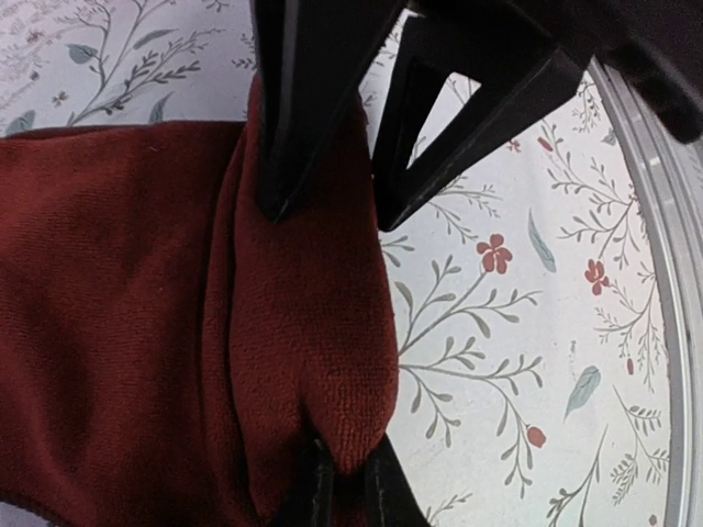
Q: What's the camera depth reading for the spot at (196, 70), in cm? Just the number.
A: 16.0
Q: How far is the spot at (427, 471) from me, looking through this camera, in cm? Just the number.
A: 11.3
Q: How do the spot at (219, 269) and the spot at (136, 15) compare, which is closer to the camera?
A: spot at (219, 269)
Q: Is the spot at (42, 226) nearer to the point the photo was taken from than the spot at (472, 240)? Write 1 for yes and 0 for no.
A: 1
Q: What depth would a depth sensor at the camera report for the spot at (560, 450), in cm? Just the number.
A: 12.3
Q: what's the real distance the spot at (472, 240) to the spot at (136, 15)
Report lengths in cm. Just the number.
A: 23.1
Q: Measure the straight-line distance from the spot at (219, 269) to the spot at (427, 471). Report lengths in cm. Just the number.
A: 9.7
